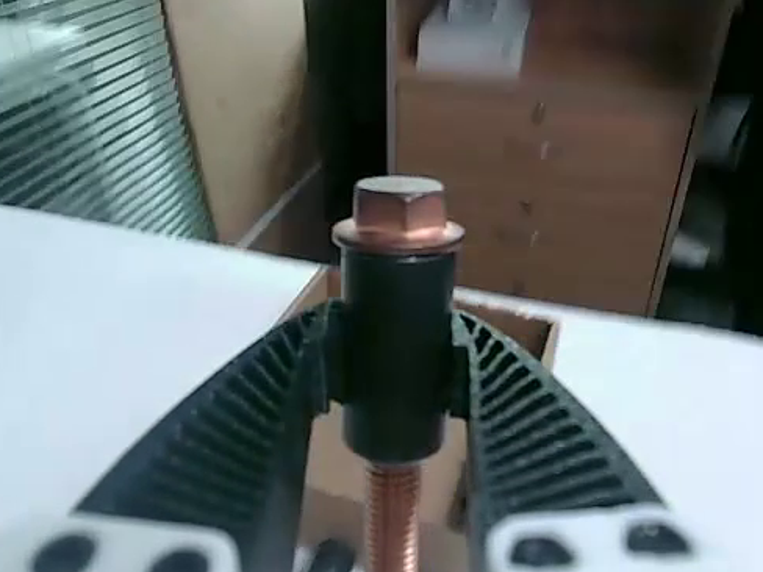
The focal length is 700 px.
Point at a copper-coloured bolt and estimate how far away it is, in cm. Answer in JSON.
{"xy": [391, 486], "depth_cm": 13.6}
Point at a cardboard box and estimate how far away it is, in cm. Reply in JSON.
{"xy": [335, 472], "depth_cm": 37.1}
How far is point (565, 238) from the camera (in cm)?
124.5
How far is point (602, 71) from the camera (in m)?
1.166
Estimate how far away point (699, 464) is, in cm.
38.0
